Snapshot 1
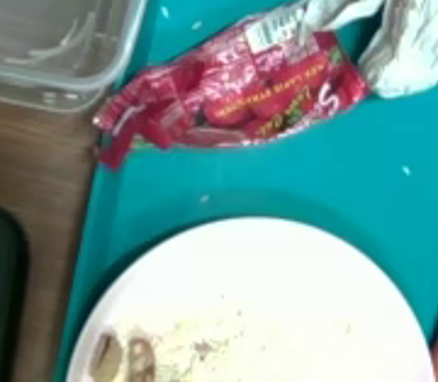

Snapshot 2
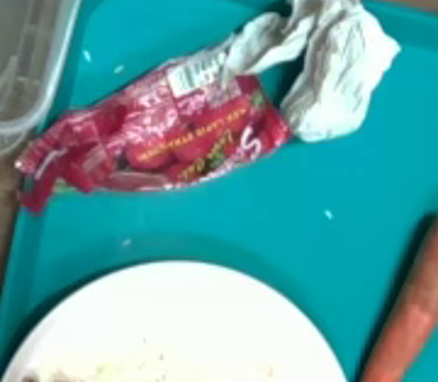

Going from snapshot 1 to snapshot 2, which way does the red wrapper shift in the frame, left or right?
Left.
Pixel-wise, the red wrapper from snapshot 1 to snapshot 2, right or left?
Left.
